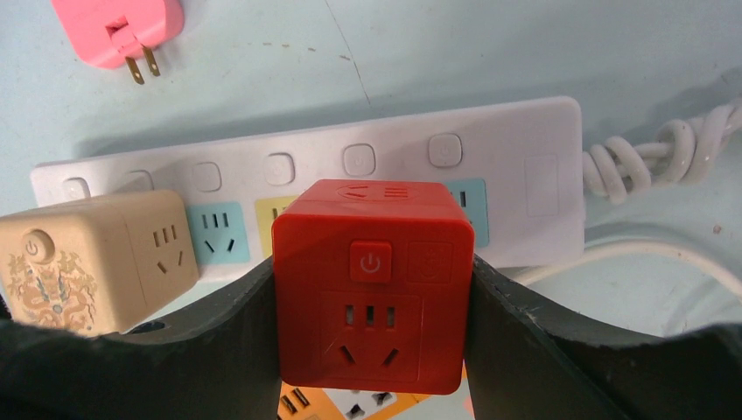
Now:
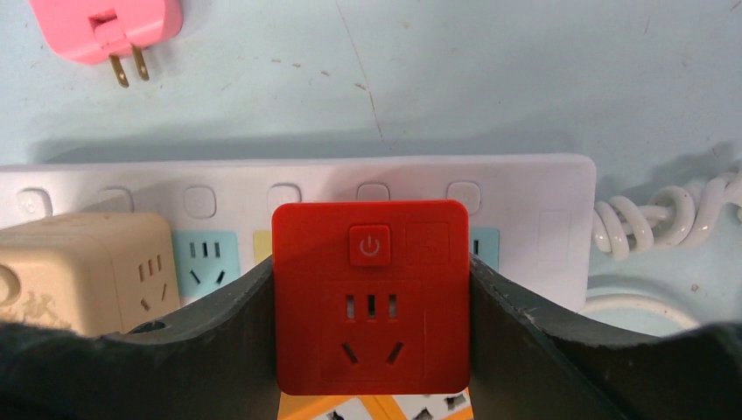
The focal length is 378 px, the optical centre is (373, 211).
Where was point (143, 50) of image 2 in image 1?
[154, 50]
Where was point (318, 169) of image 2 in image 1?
[307, 137]
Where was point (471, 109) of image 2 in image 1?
[453, 67]
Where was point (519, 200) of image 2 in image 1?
[501, 148]
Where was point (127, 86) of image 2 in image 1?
[143, 83]
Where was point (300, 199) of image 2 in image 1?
[293, 166]
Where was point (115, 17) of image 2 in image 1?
[126, 23]
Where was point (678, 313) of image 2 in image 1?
[695, 255]
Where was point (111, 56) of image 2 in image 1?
[127, 58]
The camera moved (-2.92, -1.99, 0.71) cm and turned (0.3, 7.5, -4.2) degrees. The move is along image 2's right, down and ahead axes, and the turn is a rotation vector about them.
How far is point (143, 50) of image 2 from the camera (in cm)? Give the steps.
Same point in image 1: (154, 50)
Lens distortion: small
Without the rotation = (154, 50) rotated by (-0.3, -7.5, 4.2) degrees = (97, 19)
Shift in x = 97 - 143 = -46 px
Pixels from centre = 97 - 373 = -276 px
Depth = (focal length * move right - pixels from centre * move ahead) / shift = (378 * (-2.92) - (-276) * 0.71) / (-46) = (-1103.76 - (-195.96)) / (-46) = -907.8 / (-46) = 19.7 cm
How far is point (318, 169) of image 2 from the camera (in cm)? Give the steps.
Same point in image 1: (307, 137)
Lens distortion: small
Without the rotation = (307, 137) rotated by (-0.3, -7.5, 4.2) degrees = (260, 130)
Shift in x = 260 - 318 = -58 px
Pixels from centre = 260 - 373 = -113 px
Depth = (focal length * move right - pixels from centre * move ahead) / shift = (378 * (-2.92) - (-113) * 0.71) / (-58) = (-1103.76 - (-80.23)) / (-58) = -1023.53 / (-58) = 17.6 cm
